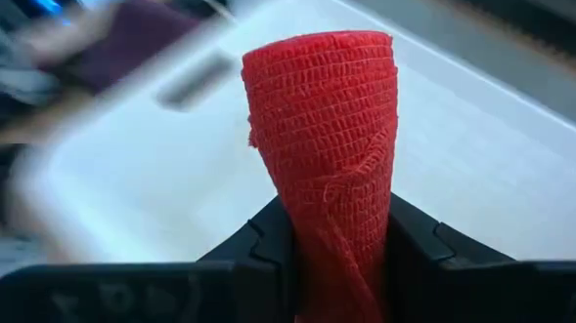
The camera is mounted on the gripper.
> What's the fingertip-to-target distance if the target is the red packet at (322, 118)?
Around 0.047 meters, I'd say.
